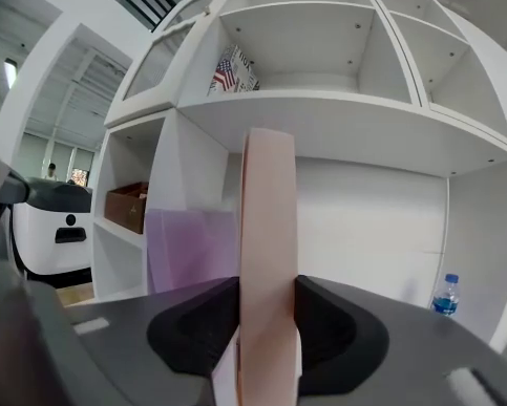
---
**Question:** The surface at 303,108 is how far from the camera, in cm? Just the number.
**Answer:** 21.0

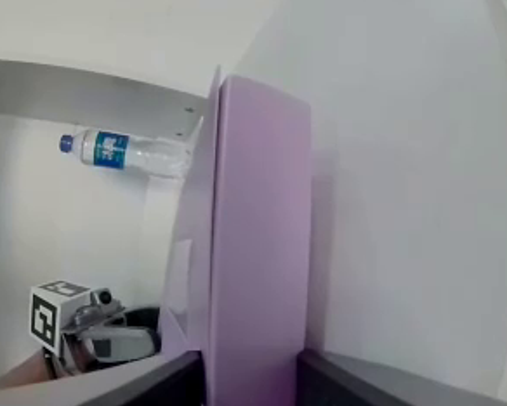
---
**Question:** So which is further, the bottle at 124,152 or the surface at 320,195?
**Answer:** bottle at 124,152

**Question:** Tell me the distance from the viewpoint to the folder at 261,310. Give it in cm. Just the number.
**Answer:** 9.6

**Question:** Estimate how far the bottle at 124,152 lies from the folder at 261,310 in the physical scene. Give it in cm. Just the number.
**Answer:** 42.4

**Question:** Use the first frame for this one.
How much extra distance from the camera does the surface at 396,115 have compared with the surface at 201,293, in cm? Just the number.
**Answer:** 8.6

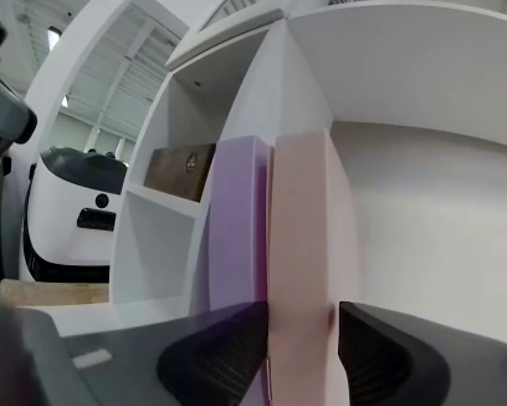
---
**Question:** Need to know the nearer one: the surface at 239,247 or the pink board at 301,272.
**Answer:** pink board at 301,272

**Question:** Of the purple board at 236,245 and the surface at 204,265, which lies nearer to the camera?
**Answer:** purple board at 236,245

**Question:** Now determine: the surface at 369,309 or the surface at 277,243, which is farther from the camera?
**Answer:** surface at 277,243

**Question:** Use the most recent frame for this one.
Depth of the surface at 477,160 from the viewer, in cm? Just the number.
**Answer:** 19.1

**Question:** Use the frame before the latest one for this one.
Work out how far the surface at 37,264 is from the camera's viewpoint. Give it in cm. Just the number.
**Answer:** 48.0

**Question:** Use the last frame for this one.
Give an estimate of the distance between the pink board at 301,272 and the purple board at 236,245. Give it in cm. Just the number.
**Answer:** 4.9

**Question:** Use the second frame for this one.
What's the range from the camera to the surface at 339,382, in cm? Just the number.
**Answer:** 7.0

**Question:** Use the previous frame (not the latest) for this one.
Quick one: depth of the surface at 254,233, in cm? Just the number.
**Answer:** 10.0

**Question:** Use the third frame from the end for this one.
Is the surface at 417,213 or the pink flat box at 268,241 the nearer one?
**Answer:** pink flat box at 268,241

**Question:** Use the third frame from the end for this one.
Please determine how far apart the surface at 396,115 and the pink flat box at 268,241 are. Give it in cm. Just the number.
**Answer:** 25.2

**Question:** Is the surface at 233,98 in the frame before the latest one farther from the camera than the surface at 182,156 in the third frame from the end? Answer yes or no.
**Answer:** No

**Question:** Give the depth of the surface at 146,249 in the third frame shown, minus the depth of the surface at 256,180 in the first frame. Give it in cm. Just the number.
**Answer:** 28.2

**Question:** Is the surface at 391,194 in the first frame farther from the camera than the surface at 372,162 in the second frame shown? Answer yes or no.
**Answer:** Yes

